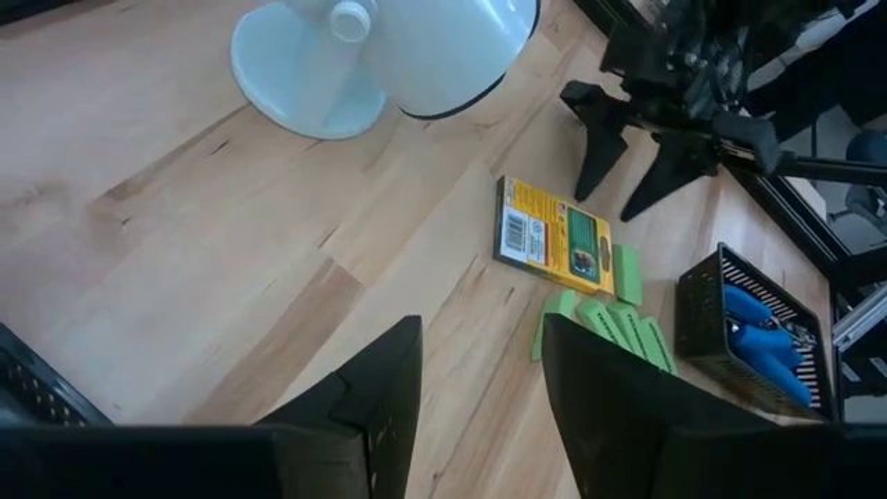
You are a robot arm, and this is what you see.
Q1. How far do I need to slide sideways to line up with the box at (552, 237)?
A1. 7.3 cm to the right.

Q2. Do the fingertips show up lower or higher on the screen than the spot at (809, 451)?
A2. Higher.

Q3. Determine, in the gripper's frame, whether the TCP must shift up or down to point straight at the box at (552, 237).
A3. Down.

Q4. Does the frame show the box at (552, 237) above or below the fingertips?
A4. Above.

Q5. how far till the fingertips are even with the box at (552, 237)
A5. 24.5 cm.

